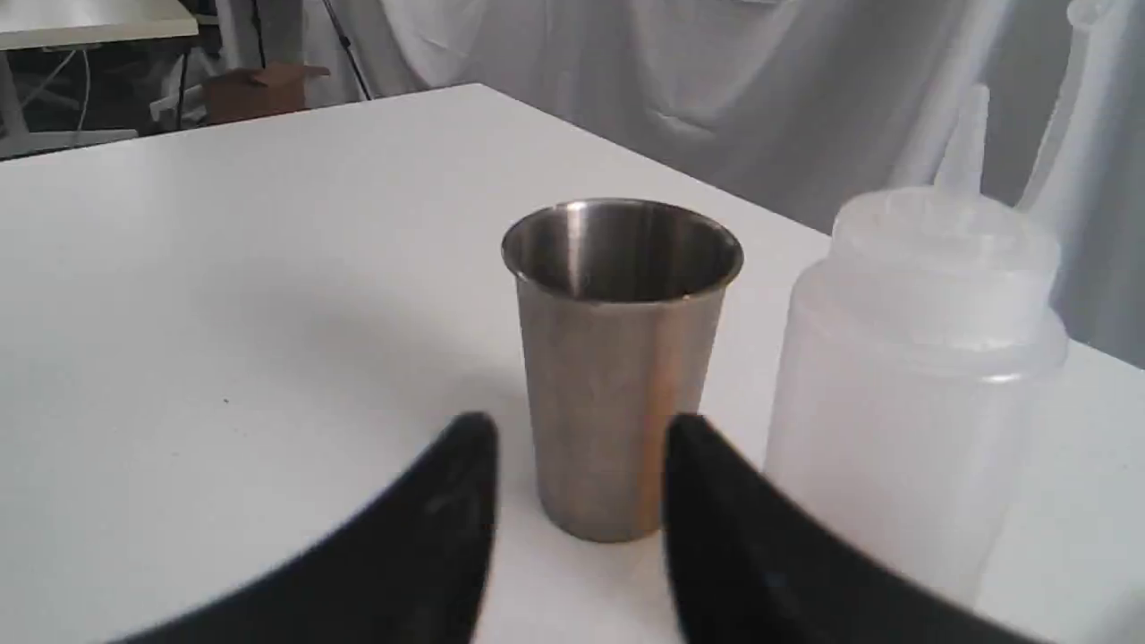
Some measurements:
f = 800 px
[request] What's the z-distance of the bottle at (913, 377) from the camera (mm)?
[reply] 199mm
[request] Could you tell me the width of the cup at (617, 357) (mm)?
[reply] 72mm
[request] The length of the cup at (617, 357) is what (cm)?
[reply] 14cm
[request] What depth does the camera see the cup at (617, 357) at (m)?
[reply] 0.27m
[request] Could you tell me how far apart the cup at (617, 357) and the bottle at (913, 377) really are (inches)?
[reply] 4in
